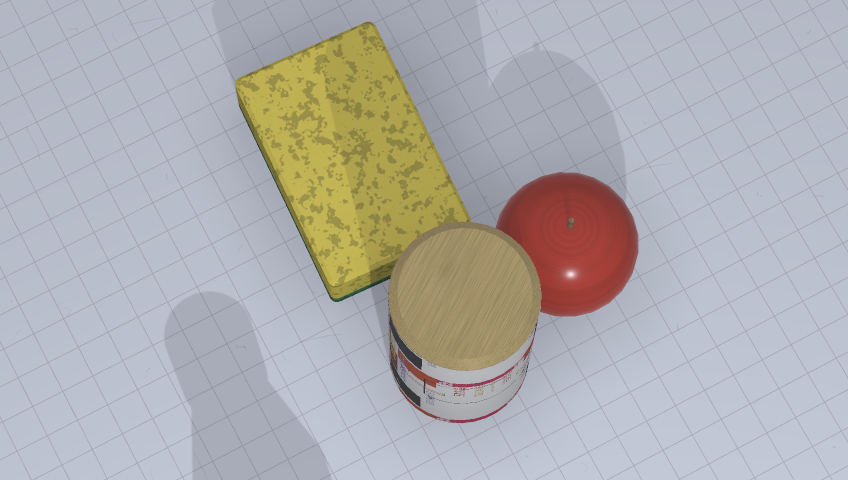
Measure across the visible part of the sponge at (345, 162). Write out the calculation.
Physical size ≈ 7.5 cm
Opposite edges: (281, 193), (424, 126)
Size in pixels = √((424 - 281)² + (193 - 126)²) = 158 px
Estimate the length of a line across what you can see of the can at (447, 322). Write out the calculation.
Physical size ≈ 6.4 cm
Opposite edges: (388, 322), (537, 322)
Size in pixels = 537 - 388 = 149 px
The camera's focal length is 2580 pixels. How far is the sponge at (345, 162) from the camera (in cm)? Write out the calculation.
Depth = focal length × physical size / size in pixels = 2580 × 7.5 / 158 = 122.5 cm
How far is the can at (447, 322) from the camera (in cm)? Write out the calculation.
Depth = focal length × physical size / size in pixels = 2580 × 6.4 / 149 = 110.8 cm
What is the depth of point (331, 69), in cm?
122.5
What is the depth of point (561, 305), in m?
1.187
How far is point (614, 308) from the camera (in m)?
1.230
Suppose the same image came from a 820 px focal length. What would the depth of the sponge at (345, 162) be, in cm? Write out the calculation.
Depth = focal length × physical size / size in pixels = 820 × 7.5 / 158 = 38.9 cm
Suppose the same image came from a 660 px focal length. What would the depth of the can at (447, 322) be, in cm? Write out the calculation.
Depth = focal length × physical size / size in pixels = 660 × 6.4 / 149 = 28.3 cm
